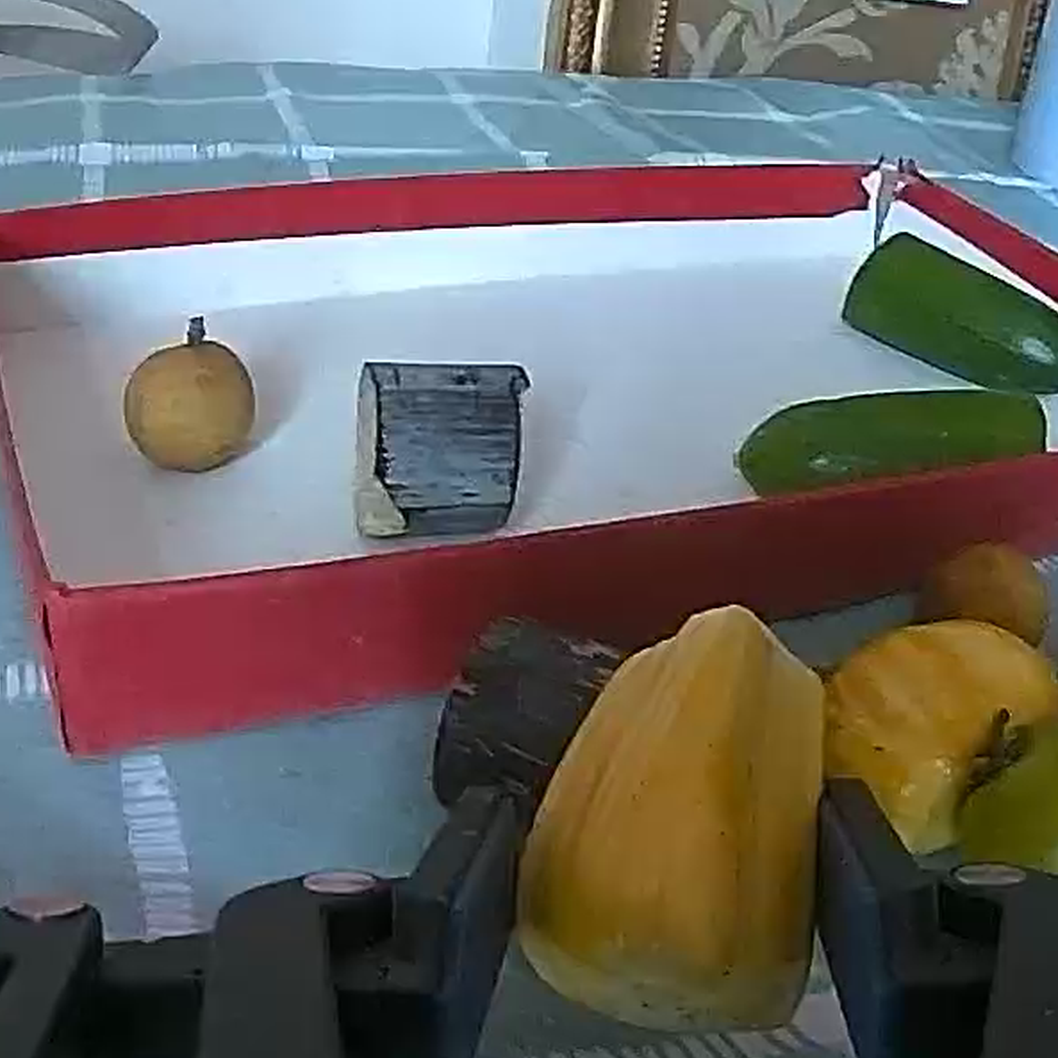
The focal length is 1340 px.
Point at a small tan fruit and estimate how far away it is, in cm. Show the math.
Pixel: (186, 409)
Edge pixels: (141, 454), (240, 359)
Apparent size = √((240 - 141)² + (454 - 359)²) = 137 px
Physical size ≈ 3.1 cm
Depth = focal length · physical size / apparent size = 1340 · 3.1 / 137 = 30.3 cm
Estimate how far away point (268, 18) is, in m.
0.788
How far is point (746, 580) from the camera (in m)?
0.261
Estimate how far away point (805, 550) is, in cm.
26.4
